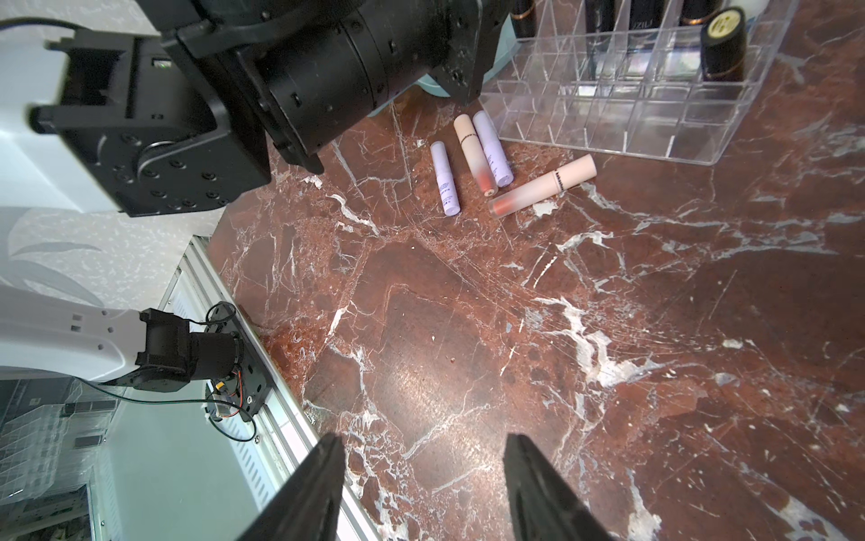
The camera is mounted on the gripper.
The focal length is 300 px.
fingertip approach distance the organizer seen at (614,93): 24.0 cm
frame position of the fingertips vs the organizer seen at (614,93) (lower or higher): lower
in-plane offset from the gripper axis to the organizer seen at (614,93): right by 16.5 cm, up by 10.0 cm
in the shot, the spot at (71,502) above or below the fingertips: below
